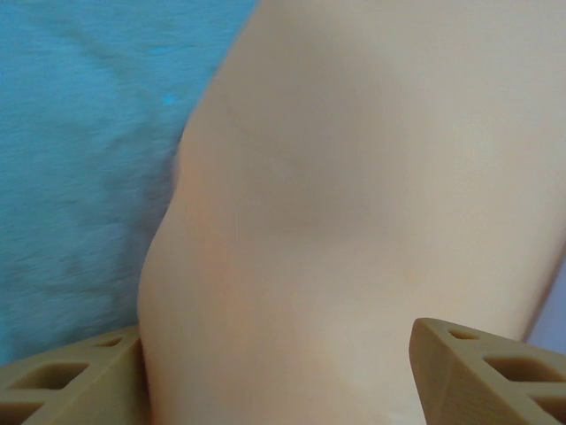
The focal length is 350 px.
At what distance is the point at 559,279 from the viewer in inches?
7.56

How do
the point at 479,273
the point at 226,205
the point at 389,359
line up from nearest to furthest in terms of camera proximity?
1. the point at 226,205
2. the point at 389,359
3. the point at 479,273

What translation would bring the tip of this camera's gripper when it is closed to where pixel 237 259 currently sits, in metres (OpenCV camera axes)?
(-0.013, -0.020, 0.008)

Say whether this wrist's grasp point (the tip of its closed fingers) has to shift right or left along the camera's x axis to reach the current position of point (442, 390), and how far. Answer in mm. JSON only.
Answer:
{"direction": "right", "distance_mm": 36}

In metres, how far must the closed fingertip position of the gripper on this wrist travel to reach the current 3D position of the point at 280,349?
0.022

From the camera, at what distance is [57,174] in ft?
0.261

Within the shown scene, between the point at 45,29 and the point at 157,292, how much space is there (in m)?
0.066

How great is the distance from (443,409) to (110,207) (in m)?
0.092

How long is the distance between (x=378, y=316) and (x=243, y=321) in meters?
0.056

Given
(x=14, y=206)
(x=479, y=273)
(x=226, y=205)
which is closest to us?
(x=14, y=206)

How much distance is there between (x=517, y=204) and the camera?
6.44 inches

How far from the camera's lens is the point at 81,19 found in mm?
77

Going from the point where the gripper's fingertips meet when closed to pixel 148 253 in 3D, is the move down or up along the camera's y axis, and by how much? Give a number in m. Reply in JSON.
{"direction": "up", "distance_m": 0.023}

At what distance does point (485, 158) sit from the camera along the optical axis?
0.484ft

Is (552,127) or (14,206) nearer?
(14,206)

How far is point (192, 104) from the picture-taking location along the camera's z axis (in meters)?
0.090

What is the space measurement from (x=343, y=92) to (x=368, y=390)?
0.113 m

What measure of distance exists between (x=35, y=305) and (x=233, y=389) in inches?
2.36

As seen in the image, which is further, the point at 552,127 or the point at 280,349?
the point at 552,127

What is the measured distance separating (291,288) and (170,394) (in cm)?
4.6

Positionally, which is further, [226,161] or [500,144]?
[500,144]

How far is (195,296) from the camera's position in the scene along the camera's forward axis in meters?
0.097

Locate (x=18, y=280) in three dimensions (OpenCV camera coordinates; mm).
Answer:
(-61, 16, 79)

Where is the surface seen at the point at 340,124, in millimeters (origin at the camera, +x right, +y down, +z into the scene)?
(20, -28, 111)

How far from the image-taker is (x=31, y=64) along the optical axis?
0.243ft

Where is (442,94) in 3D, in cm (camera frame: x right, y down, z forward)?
(6.2, -4.4, 13.0)

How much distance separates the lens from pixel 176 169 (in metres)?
0.091
